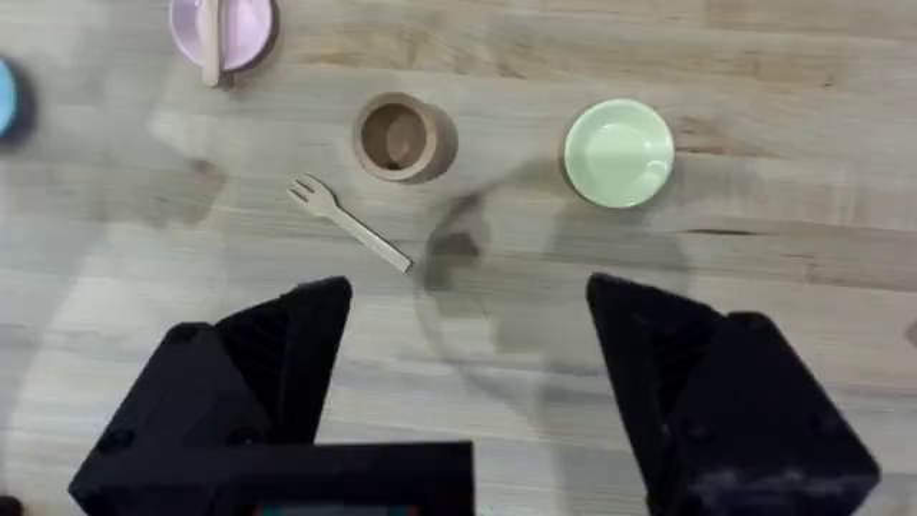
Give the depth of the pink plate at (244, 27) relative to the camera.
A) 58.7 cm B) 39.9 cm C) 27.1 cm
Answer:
B
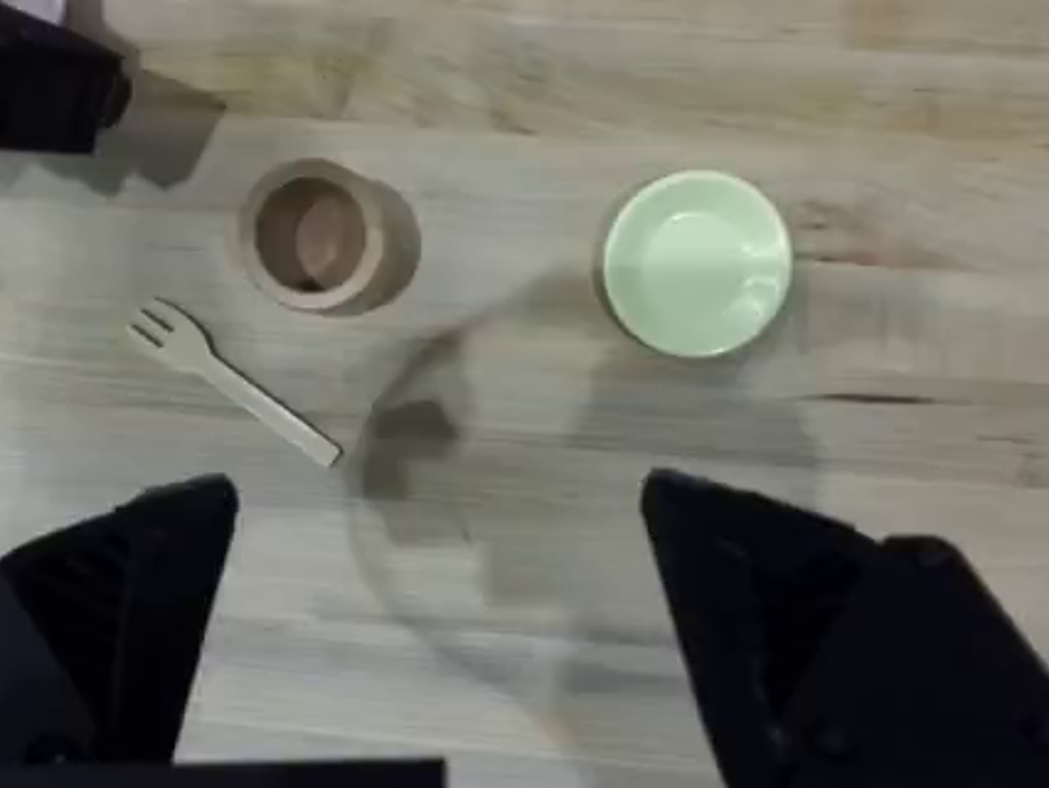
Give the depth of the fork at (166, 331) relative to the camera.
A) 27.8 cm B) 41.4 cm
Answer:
B
